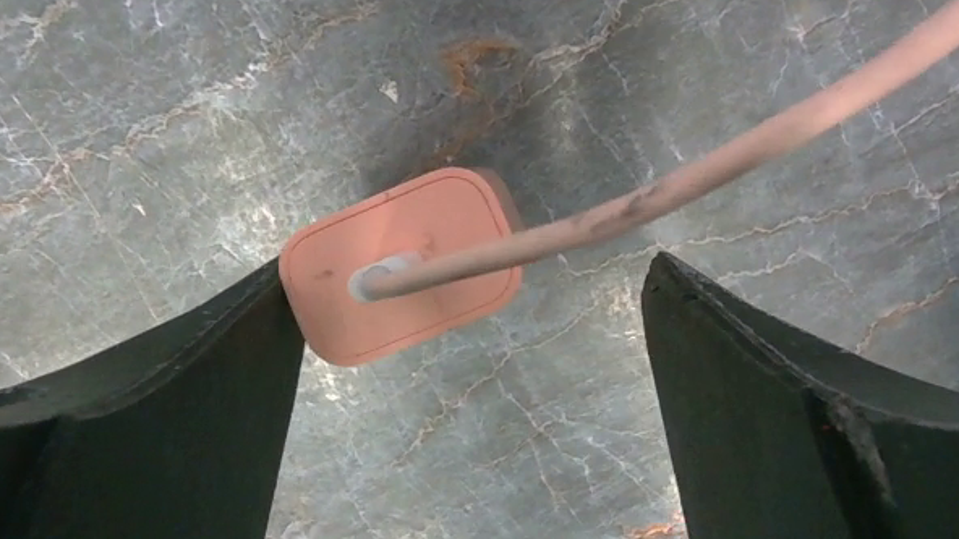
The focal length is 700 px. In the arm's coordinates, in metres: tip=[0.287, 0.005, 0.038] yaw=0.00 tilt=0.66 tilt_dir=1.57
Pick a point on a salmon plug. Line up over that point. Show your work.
Salmon plug: at (402, 264)
Spot straight below the gripper: (475, 267)
Gap right in the image ~ -0.013 m
Gap up in the image ~ 0.008 m
Image right, in the arm's axes = (cos(yaw), sin(yaw)) = (cos(0.00), sin(0.00)) = (1.000, 0.000)
Image up, in the arm's axes = (-sin(yaw), cos(yaw)) = (0.000, 1.000)
Move = gap right * image right + gap up * image up = -0.013 * (1.000, 0.000) + 0.008 * (0.000, 1.000) = (-0.013, 0.008) m
Goal = tip + move = (0.287, 0.005) + (-0.013, 0.008) = (0.274, 0.013) m
Distance to move = sqrt((-0.013)**2 + 0.008**2) = 0.015 m
Lined up before the move (within 0.02 m)? 0.015 < 0.02, so yes
